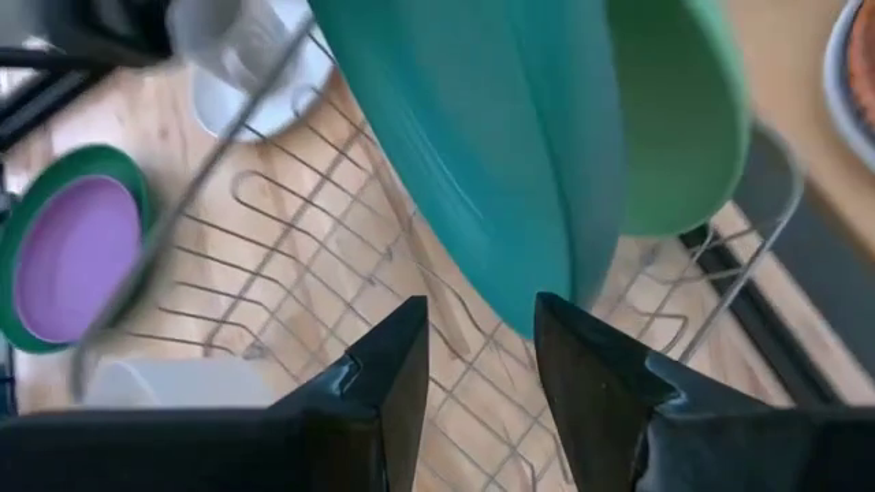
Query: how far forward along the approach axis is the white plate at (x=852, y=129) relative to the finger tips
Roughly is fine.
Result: 9 in
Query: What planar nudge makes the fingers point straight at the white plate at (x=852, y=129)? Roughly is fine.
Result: 11 in to the right, 1 in up
